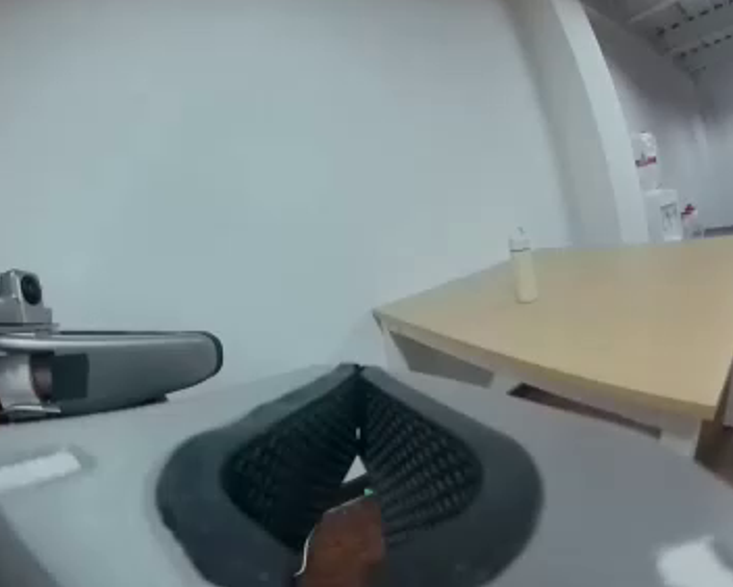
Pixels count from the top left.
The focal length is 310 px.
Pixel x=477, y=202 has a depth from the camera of 134.1 centimeters.
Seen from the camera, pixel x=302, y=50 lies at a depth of 93.0 centimeters.
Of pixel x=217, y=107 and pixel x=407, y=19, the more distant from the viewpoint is pixel x=407, y=19.
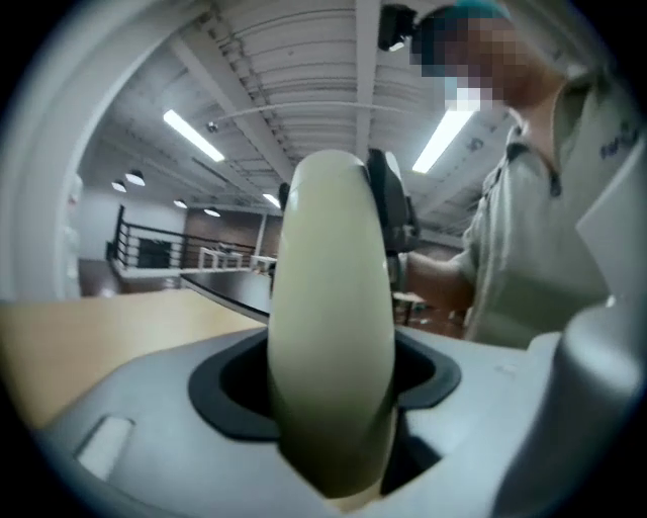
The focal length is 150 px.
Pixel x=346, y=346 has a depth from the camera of 6.7 centimeters.
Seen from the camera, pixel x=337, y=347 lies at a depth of 6.7 centimeters.
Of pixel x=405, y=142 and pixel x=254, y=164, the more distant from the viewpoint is pixel x=254, y=164.
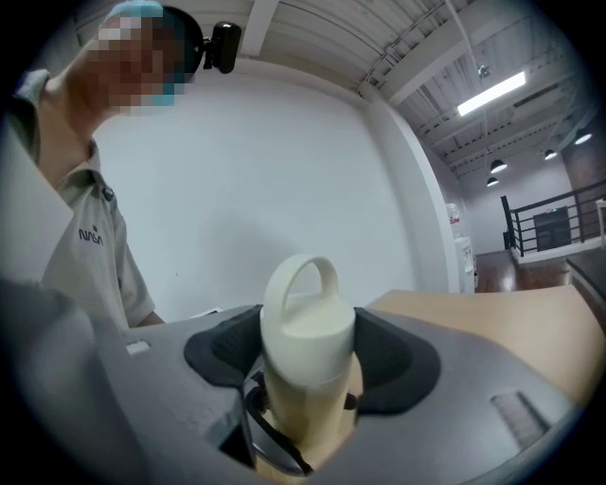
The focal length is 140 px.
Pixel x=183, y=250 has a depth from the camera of 44.0 centimeters.
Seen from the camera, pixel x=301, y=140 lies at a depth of 75.8 centimeters.
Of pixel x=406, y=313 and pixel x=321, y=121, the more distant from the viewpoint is pixel x=321, y=121.
